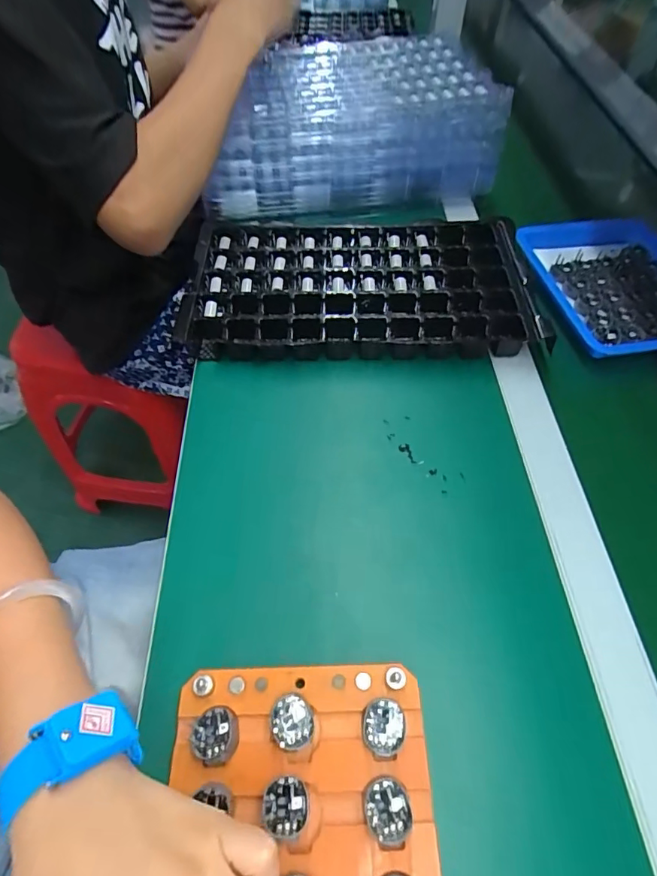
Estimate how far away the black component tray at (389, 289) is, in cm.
53.4
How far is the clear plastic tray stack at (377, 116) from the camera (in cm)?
65.3
